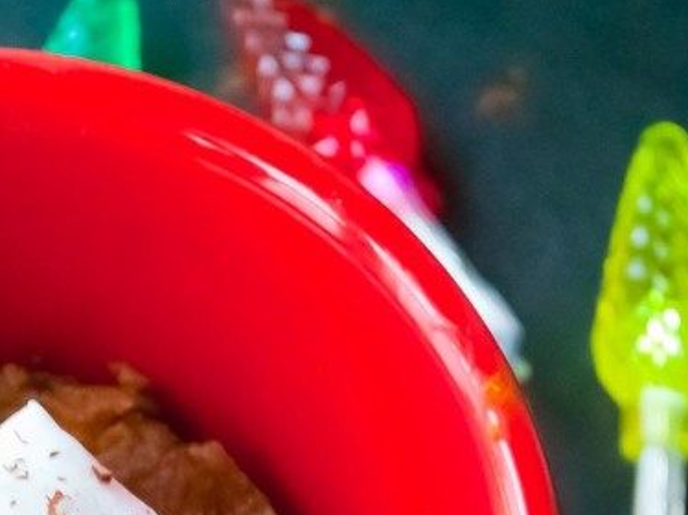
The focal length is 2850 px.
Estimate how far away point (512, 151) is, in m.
0.32
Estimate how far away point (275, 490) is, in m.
0.26
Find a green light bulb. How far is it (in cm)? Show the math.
Position in the image: (663, 300)
Endpoints: (663, 444), (666, 124)
Span in pixels = sqrt((666 - 663)**2 + (444 - 124)**2) = 320 px
Actual span ~ 3.4 cm
Distance = focal length * actual span / span in pixels = 2850 * 3.4 / 320 = 30.3 cm
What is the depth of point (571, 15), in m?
0.32
